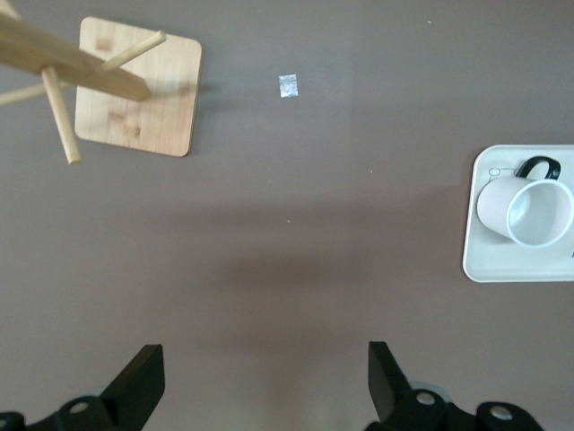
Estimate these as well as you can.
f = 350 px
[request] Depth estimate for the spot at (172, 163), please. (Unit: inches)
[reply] 20.1
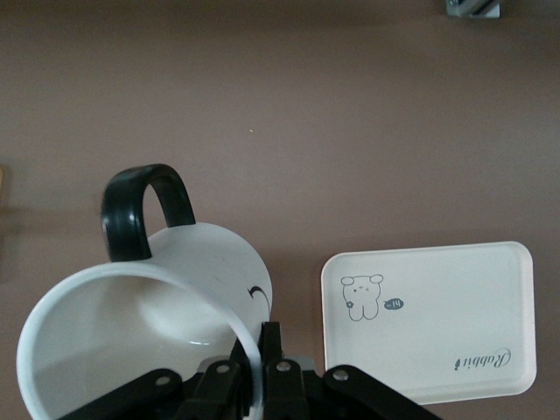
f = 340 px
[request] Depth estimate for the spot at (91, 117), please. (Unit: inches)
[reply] 17.1
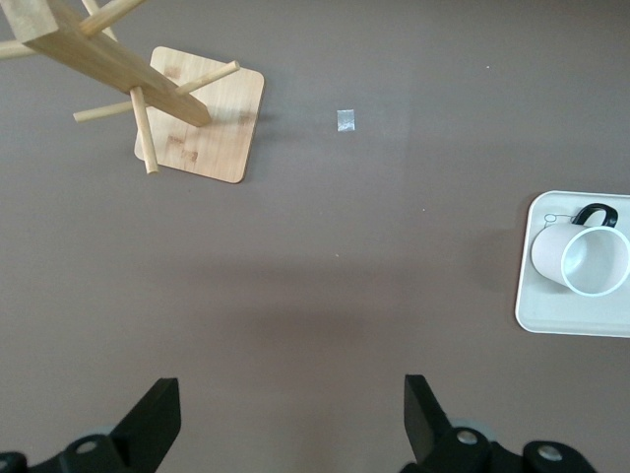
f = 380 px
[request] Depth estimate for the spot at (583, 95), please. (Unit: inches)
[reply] 21.5
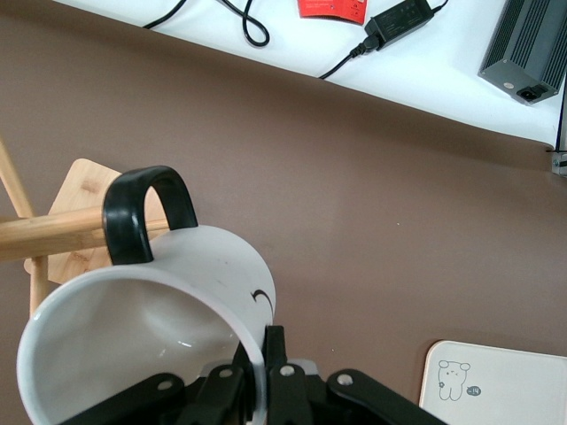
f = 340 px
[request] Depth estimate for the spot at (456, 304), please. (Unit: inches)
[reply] 22.2
